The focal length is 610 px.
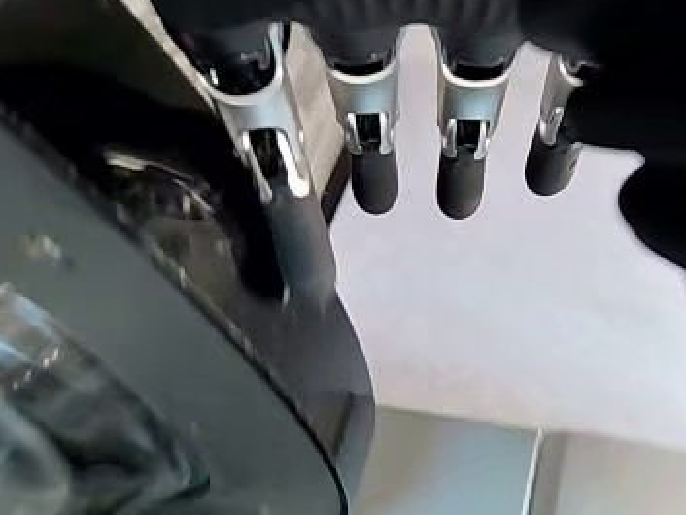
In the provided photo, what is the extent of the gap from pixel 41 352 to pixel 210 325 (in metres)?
0.079

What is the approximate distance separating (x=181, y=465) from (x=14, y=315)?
104mm

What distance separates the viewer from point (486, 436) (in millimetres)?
330

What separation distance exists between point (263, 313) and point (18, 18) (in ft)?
0.292

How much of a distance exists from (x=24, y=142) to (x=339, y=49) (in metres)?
0.067

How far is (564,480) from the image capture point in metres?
0.300

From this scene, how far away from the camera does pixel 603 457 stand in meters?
0.299

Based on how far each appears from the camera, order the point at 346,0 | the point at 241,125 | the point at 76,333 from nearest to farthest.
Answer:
1. the point at 346,0
2. the point at 241,125
3. the point at 76,333

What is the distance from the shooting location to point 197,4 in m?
0.085

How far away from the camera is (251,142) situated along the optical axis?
0.137 metres

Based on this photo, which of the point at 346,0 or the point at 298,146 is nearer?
the point at 346,0

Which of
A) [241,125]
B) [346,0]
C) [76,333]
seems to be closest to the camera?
[346,0]

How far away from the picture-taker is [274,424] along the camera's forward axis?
212mm

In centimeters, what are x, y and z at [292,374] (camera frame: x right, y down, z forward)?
(-1.6, 3.8, 19.8)

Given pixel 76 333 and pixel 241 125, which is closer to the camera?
pixel 241 125

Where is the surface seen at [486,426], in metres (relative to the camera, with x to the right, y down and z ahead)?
(0.082, 0.097, 0.333)

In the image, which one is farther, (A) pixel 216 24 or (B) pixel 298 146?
(B) pixel 298 146

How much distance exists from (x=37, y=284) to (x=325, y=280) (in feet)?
0.252

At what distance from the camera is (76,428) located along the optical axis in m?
0.263

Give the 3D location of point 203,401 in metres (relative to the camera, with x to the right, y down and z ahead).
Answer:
(-0.045, 0.048, 0.208)

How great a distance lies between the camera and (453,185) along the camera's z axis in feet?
0.518

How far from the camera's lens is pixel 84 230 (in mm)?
153

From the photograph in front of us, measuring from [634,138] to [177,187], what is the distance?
0.390 feet
